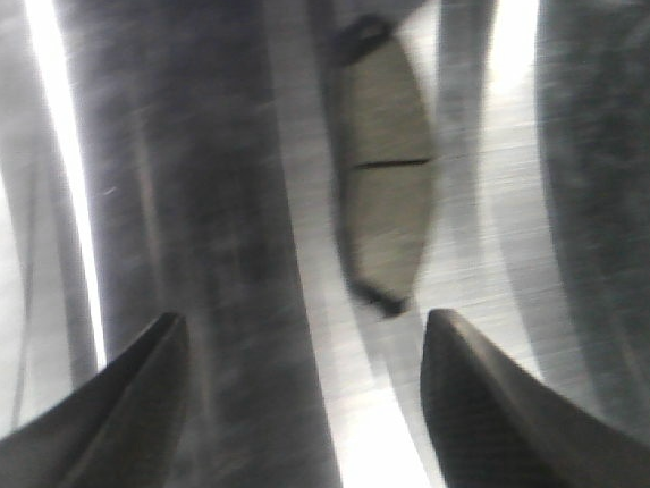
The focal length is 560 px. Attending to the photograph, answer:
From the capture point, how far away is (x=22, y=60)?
0.202 meters

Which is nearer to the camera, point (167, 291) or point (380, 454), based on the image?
point (167, 291)

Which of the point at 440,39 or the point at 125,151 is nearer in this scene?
the point at 125,151

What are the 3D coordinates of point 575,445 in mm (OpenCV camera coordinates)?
(32, 26, 75)

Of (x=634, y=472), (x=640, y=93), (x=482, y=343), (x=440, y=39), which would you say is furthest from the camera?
(x=640, y=93)

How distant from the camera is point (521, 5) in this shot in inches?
9.58

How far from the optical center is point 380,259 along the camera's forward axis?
22.6 cm

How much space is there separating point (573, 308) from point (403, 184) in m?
0.100

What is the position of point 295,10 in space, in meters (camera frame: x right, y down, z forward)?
(-0.012, -0.094, 0.222)

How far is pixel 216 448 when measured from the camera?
0.226m

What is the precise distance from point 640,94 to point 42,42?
25.5cm

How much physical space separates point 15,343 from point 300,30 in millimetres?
162

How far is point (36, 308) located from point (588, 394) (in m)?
0.236

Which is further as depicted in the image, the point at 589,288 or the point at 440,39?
the point at 589,288

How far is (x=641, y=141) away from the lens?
261 millimetres

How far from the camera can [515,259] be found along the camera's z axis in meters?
0.250

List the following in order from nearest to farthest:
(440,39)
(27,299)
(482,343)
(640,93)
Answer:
(482,343) < (27,299) < (440,39) < (640,93)

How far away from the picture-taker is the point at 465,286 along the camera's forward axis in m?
0.246

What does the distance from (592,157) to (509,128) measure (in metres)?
0.042

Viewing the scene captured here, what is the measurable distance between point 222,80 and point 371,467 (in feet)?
0.554

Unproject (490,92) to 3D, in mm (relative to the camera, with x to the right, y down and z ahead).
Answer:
(72, -66, 243)

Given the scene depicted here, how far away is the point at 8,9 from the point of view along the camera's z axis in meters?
0.200

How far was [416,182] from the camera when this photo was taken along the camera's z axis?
0.229m
